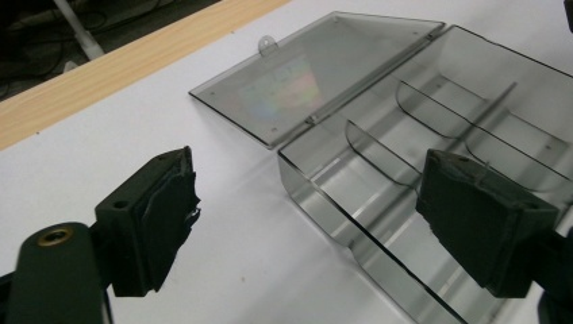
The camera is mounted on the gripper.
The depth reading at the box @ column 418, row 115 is 235 mm.
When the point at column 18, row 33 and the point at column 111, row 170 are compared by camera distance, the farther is the point at column 18, row 33.
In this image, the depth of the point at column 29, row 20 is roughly 1468 mm.
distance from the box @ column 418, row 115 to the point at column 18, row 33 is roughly 1924 mm
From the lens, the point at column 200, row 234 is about 187 mm away.
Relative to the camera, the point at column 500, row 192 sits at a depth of 72 mm.
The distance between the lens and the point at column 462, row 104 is 240 mm.
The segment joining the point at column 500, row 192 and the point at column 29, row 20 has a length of 2072 mm.
